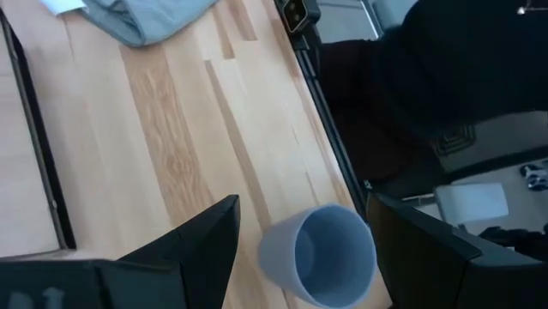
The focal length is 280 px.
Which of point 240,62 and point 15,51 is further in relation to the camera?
point 240,62

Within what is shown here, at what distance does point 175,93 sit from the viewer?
326 millimetres

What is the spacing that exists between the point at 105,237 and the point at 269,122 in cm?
22.3

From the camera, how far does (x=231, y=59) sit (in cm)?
37.5

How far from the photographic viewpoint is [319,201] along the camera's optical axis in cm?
36.7

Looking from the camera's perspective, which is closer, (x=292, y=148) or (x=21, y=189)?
(x=21, y=189)

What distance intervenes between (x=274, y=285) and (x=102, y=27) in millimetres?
348

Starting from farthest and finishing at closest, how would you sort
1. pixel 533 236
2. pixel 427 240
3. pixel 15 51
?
1. pixel 533 236
2. pixel 15 51
3. pixel 427 240

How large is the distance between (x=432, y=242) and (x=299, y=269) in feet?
0.898

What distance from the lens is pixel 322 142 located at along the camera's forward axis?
0.399 m

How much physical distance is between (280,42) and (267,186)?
0.743 ft

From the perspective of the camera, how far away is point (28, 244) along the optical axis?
199mm

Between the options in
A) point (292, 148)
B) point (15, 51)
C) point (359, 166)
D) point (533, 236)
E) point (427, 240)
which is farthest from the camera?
point (533, 236)

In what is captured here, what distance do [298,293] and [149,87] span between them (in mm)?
266

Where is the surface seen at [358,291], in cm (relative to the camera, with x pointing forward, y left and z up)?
(24.4, -7.6, -12.2)

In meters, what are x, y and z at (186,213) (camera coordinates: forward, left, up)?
(0.291, 0.091, -0.062)

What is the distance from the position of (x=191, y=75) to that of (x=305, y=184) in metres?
0.199

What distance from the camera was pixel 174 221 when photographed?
283 millimetres

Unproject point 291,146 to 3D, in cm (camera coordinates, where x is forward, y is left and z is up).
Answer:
(37.3, -2.3, 1.1)

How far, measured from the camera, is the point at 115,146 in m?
0.281

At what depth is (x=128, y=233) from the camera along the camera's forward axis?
0.263m

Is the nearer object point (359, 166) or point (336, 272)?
point (336, 272)

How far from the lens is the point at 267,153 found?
354mm
